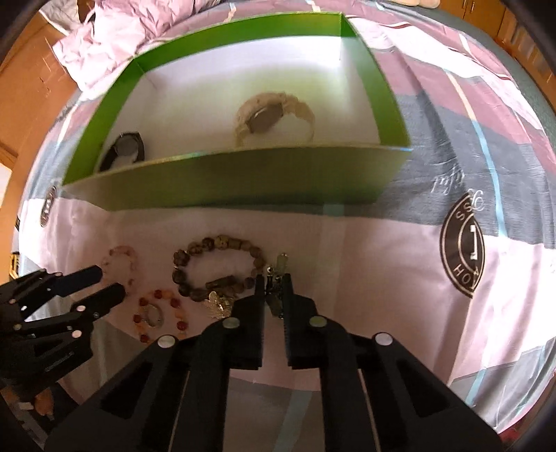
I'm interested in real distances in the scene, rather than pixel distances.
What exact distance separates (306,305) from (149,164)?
11.2 cm

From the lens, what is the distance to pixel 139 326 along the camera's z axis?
15.0 cm

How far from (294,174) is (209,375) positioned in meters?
0.10

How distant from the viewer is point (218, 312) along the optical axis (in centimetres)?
13.6

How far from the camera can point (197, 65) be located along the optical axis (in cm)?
21.0

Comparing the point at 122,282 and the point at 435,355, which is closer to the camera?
the point at 435,355

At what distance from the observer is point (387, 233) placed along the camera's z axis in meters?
0.14

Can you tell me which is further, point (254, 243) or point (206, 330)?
point (254, 243)

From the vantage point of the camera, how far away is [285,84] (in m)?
0.20

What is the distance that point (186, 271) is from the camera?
0.516ft

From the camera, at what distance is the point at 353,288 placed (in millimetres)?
137

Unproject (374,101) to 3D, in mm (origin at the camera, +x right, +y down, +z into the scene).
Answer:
(72, -90, 122)

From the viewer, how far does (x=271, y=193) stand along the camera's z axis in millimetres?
143

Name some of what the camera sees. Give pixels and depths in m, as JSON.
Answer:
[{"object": "small green charm", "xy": [276, 278], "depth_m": 0.124}]

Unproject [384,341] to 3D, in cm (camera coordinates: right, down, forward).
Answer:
(4.1, 4.3, 6.5)

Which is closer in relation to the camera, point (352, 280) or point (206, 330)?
point (206, 330)

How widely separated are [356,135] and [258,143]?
88 mm

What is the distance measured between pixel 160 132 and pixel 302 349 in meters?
0.25
